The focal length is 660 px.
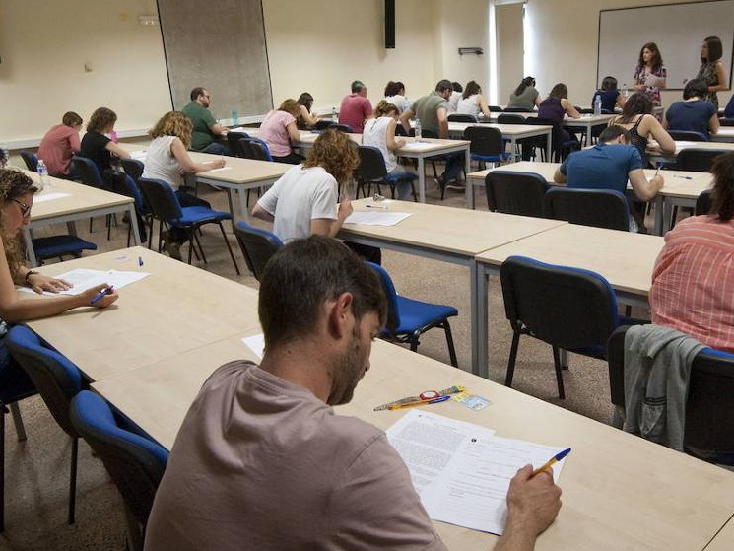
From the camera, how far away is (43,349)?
198 centimetres

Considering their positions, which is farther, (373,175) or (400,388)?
(373,175)

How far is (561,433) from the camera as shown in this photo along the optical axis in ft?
4.95

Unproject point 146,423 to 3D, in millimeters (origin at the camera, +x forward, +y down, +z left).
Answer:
(1737, 369, 546)

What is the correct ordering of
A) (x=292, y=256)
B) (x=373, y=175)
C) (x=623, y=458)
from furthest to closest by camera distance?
(x=373, y=175), (x=623, y=458), (x=292, y=256)

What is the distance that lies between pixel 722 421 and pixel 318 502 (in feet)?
4.49

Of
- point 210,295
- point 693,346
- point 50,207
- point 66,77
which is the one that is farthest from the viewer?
point 66,77

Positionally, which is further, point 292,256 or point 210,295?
point 210,295

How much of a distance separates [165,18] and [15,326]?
26.8ft

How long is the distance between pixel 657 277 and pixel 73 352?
186 centimetres

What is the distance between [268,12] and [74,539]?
946 cm

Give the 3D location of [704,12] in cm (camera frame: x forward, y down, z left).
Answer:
(919, -386, -495)

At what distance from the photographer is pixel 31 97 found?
877 cm

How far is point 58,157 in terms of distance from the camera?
6.94 meters

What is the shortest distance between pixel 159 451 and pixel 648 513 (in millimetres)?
971

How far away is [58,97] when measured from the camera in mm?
8979

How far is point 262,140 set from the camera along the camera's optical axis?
24.9ft

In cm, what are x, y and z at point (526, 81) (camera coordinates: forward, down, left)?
(962, -289, -238)

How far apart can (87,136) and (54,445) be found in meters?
4.33

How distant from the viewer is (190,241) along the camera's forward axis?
551cm

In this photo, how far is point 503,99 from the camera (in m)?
12.4

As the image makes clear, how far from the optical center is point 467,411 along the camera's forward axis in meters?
1.62

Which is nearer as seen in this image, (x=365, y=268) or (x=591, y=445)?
(x=365, y=268)
